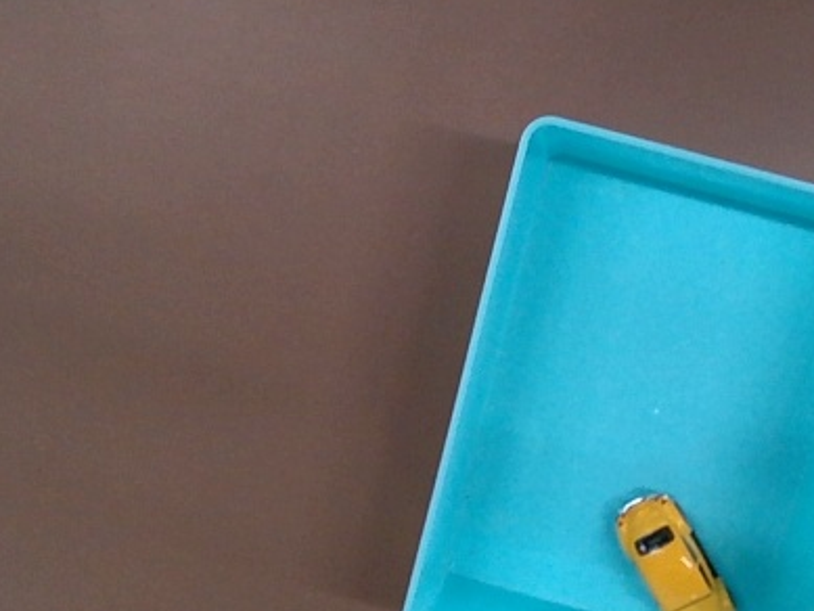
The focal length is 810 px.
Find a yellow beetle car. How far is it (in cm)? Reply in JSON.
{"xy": [656, 536], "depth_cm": 52.8}
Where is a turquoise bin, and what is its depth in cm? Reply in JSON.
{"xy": [712, 333], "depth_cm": 53.1}
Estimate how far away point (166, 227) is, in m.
0.54
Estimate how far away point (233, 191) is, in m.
0.54
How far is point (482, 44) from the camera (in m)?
0.51
